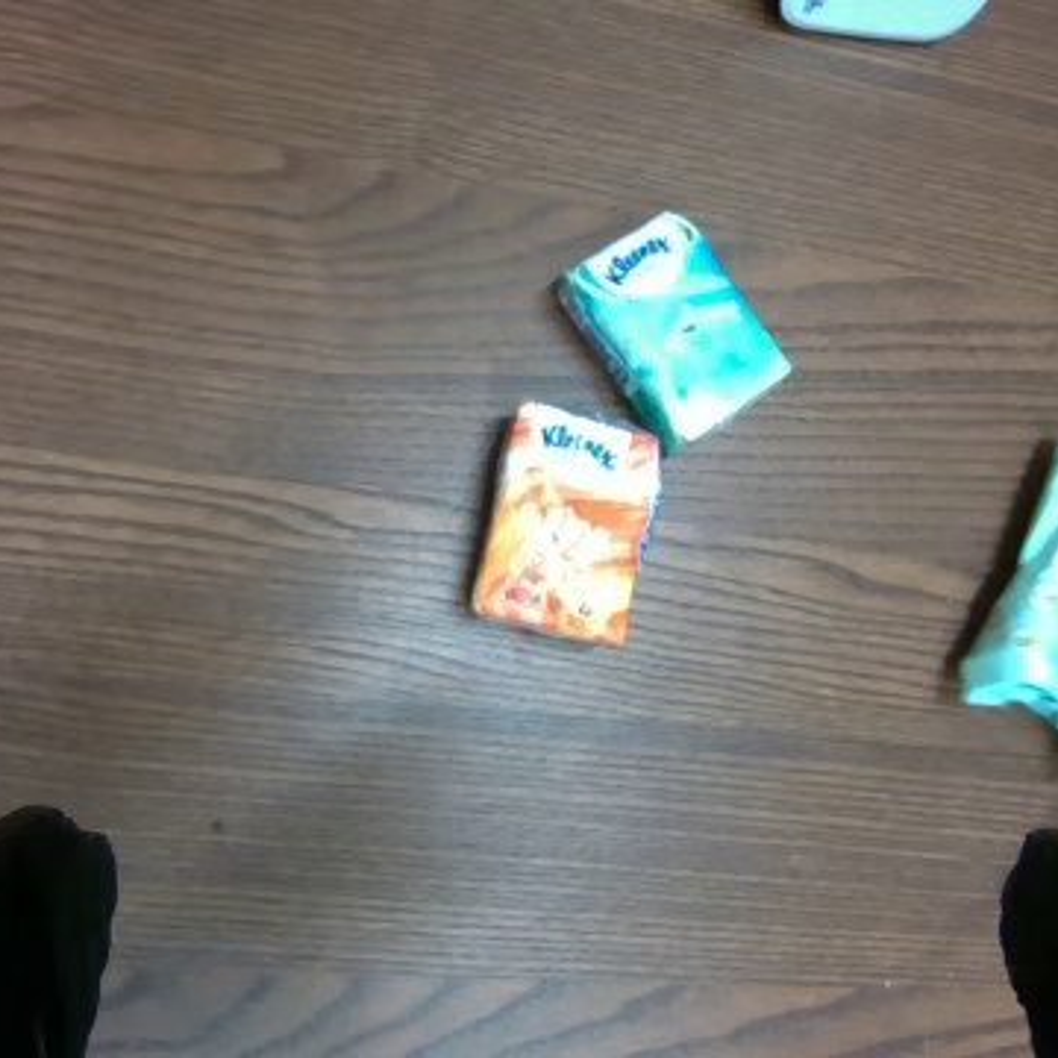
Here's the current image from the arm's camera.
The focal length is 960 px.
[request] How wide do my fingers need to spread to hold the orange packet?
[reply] approximately 5.2 centimeters
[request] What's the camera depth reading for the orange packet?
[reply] approximately 31.9 centimeters
